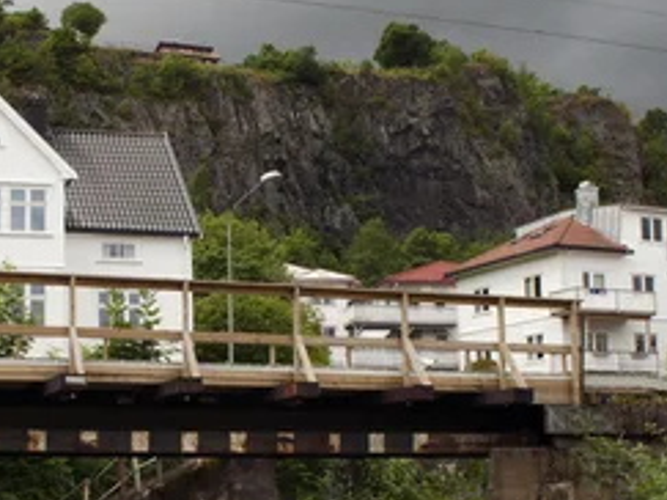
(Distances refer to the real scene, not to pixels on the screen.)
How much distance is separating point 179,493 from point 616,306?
136ft

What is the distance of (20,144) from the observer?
1900 inches

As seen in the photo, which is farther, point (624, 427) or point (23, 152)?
point (23, 152)

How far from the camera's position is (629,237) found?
79562 mm

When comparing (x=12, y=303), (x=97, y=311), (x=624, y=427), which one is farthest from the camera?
(x=97, y=311)

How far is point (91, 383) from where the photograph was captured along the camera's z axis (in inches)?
696

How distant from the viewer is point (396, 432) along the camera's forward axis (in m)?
20.5

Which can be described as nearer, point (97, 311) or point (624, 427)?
point (624, 427)

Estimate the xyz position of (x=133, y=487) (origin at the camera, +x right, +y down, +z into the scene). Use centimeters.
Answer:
(-537, 637, 3736)

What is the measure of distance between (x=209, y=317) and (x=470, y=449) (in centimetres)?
3236

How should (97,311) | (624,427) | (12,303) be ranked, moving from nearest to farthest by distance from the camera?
(624,427)
(12,303)
(97,311)

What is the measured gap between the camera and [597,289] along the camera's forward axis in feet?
250

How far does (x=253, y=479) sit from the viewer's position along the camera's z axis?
39.2 m

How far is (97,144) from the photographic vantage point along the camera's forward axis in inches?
2264

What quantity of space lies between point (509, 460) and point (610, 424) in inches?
59.9

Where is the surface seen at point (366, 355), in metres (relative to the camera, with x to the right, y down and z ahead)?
(1.37, 4.45, 59.47)

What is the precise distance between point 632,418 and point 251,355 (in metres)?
24.2

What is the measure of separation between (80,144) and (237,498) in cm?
2293

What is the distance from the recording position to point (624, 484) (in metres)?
19.3

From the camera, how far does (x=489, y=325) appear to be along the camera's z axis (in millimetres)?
73623

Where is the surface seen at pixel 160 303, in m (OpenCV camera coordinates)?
(-5.93, 1.83, 48.12)

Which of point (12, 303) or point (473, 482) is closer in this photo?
point (12, 303)

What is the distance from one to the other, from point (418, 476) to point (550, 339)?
19002 mm
